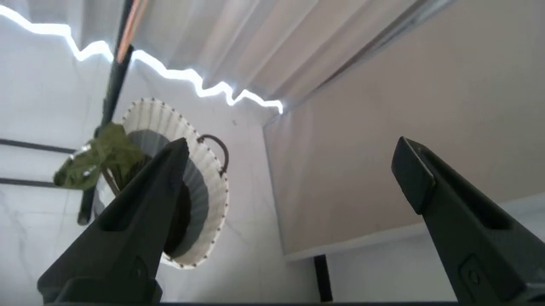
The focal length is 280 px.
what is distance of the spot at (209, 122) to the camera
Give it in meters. 1.549
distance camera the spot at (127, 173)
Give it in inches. 30.3
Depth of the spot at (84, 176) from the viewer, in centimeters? 70.7
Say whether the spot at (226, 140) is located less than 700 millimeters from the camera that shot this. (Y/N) N
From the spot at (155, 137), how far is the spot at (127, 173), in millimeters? 268
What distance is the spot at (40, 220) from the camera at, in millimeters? 946
